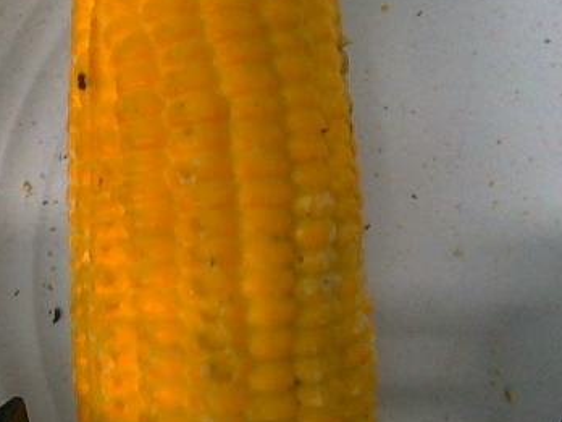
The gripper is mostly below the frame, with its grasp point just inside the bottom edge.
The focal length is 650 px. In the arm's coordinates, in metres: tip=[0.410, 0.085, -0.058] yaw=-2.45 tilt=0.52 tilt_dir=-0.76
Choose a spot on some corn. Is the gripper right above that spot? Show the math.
Corn: at (223, 333)
Spot straight below the gripper: (277, 413)
Offset right in the image ≈ -0.008 m
Offset up in the image ≈ 0.014 m
Image right, in the arm's axes = (cos(yaw), sin(yaw)) = (cos(-2.45), sin(-2.45)) = (-0.770, -0.638)
Image up, in the arm's axes = (-sin(yaw), cos(yaw)) = (0.638, -0.770)
Move = offset right × image right + offset up × image up = -0.008 × (-0.770, -0.638) + 0.014 × (0.638, -0.770) = (0.015, -0.006) m
Goal = tip + move = (0.410, 0.085) + (0.015, -0.006) = (0.425, 0.079) m
Distance to move = √(0.015² + (-0.006)²) = 0.016 m
Lined up (within 0.02 m)? 0.016 < 0.02, so yes
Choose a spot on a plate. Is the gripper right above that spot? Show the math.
Plate: at (543, 26)
Spot straight below the gripper: (277, 413)
Offset right in the image ≈ 0.052 m
Offset up in the image ≈ 0.071 m
Image right, in the arm's axes = (cos(yaw), sin(yaw)) = (cos(-2.45), sin(-2.45)) = (-0.770, -0.638)
Image up, in the arm's axes = (-sin(yaw), cos(yaw)) = (0.638, -0.770)
Move = offset right × image right + offset up × image up = 0.052 × (-0.770, -0.638) + 0.071 × (0.638, -0.770) = (0.005, -0.088) m
Goal = tip + move = (0.410, 0.085) + (0.005, -0.088) = (0.415, -0.003) m
Distance to move = √(0.005² + (-0.088)²) = 0.088 m
Lined up (within 0.02 m)? 0.088 ≥ 0.02, so no
